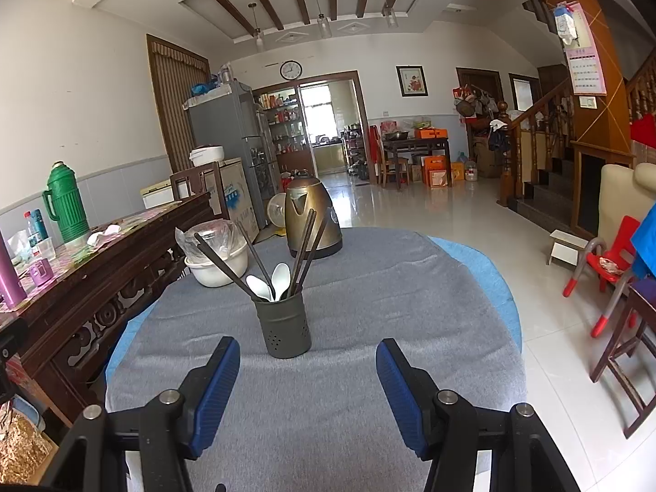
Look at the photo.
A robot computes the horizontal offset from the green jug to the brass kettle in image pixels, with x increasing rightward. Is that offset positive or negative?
positive

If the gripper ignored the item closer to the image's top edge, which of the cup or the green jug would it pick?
the cup

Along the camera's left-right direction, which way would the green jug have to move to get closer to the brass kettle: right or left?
right

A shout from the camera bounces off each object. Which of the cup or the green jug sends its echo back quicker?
the cup

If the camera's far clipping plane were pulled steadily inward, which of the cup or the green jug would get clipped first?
the green jug

